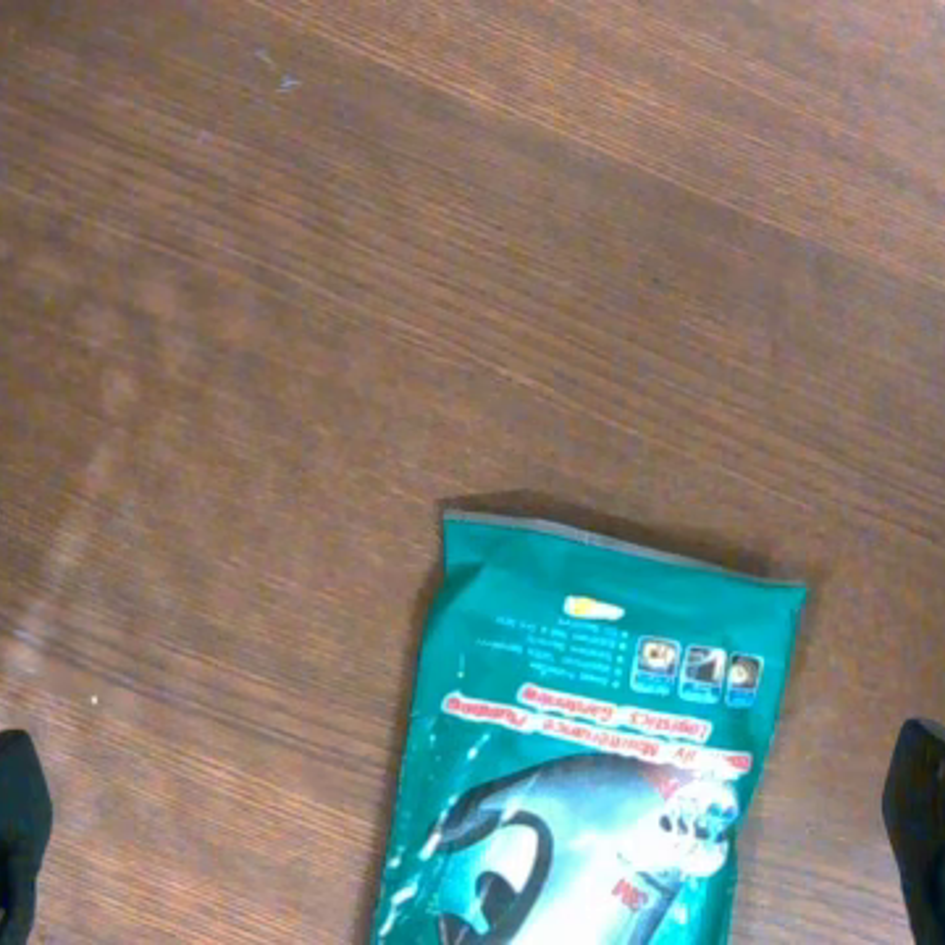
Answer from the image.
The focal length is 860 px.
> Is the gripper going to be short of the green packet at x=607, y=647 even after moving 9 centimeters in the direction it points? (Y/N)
Y
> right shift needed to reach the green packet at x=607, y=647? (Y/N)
Y
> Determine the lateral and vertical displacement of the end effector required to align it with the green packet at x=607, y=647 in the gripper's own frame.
right 5.0 centimeters and down 12.3 centimeters
